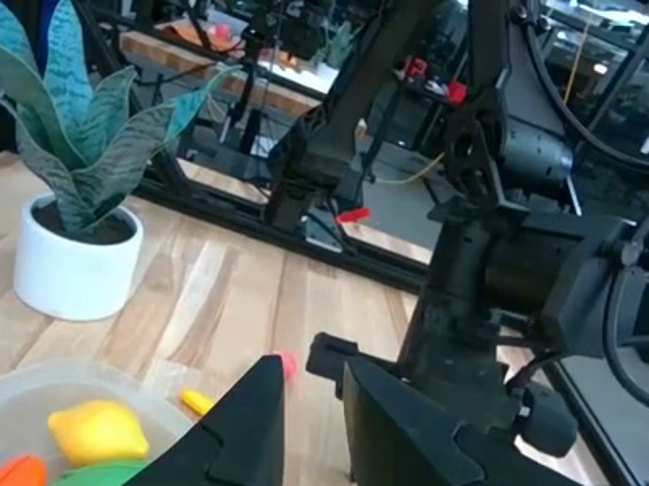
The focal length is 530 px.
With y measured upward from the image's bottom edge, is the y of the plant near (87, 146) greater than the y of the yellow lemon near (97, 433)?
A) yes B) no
A) yes
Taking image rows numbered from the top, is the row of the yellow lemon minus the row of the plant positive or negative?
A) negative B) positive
B) positive
